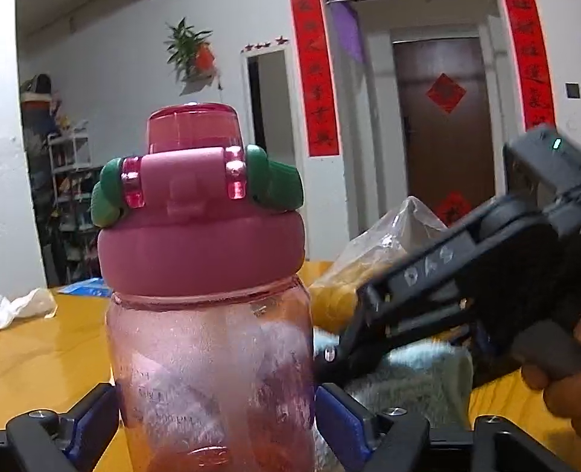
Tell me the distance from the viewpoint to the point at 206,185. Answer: The depth is 0.10 metres.
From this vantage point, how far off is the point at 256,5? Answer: I'd estimate 2.80 metres.
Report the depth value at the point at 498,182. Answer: That's 3.59 metres.
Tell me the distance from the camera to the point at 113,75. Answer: 3.25 metres or so.
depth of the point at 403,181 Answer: 3.86 metres from the camera.
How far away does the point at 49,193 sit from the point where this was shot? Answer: Estimated at 3.45 metres.
